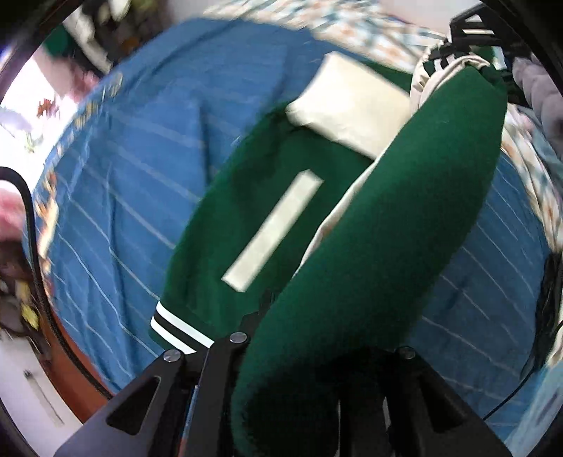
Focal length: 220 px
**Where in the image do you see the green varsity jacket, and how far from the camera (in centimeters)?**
(267, 225), 21 centimeters

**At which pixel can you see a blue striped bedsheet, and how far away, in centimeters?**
(134, 183), 24 centimeters

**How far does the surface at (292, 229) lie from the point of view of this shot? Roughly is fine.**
approximately 21 centimeters

